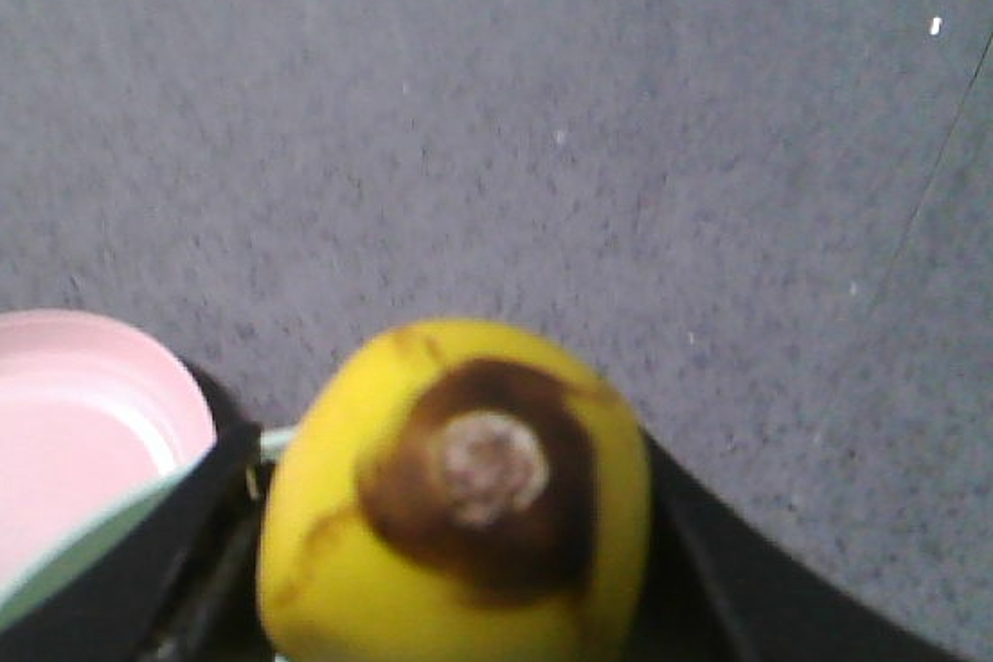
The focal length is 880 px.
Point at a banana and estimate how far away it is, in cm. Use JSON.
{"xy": [456, 531], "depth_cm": 7.5}
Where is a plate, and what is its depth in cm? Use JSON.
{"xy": [4, 429], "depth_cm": 36.3}
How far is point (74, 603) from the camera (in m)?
0.07
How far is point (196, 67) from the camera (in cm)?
52.7
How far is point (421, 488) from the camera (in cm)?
7.7
